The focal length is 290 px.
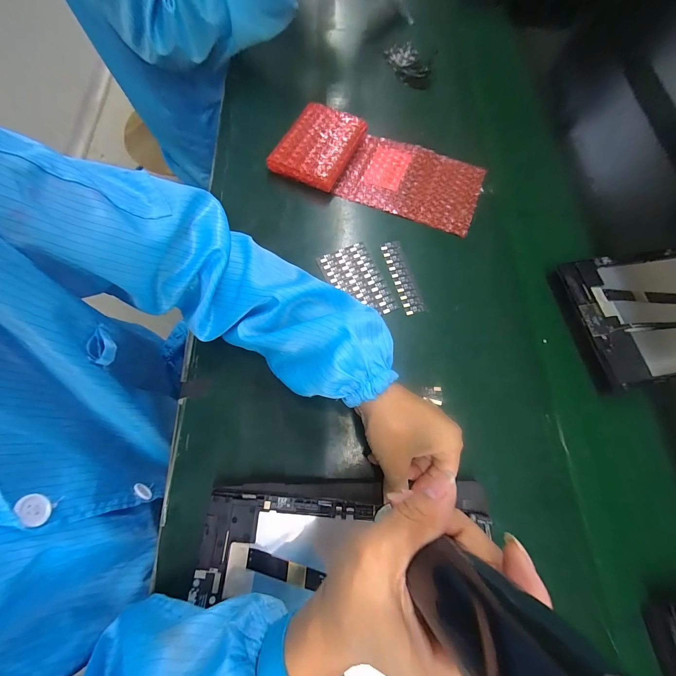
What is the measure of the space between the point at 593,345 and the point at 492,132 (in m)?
1.079

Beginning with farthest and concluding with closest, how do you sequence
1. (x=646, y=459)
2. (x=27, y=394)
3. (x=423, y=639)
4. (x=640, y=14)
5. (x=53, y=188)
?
(x=640, y=14) → (x=646, y=459) → (x=27, y=394) → (x=53, y=188) → (x=423, y=639)

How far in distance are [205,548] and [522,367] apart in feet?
1.165

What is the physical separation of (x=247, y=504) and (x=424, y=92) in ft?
2.153

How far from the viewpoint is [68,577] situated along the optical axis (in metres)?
0.213

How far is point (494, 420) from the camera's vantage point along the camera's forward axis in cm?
30.7

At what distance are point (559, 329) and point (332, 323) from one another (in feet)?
0.916

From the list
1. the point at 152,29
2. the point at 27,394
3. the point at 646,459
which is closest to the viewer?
the point at 27,394

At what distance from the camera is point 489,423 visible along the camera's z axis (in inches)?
12.01

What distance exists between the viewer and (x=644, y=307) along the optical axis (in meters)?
0.327

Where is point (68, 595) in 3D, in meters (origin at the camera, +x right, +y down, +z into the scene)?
(-0.204, 0.195, 0.219)

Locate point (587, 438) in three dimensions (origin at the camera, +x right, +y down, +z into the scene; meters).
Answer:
(0.262, 0.105, 0.303)

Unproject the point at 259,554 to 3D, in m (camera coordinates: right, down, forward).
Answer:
(-0.065, 0.179, 0.239)

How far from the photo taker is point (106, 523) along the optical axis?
0.736 feet

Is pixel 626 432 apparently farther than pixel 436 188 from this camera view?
No

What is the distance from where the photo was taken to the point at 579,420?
30.9 centimetres

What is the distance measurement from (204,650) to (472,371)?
0.310 metres

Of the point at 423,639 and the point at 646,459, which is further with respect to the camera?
the point at 646,459

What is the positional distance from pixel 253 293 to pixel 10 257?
135 mm

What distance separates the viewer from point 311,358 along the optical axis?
241 mm

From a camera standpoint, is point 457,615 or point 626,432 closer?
point 457,615

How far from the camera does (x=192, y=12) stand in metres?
0.386

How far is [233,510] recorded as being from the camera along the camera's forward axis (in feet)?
0.804
